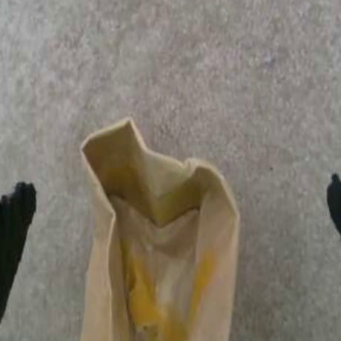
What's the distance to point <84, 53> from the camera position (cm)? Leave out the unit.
29.6
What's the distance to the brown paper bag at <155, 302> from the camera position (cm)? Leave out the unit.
20.6
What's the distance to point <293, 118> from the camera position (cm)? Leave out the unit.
24.1
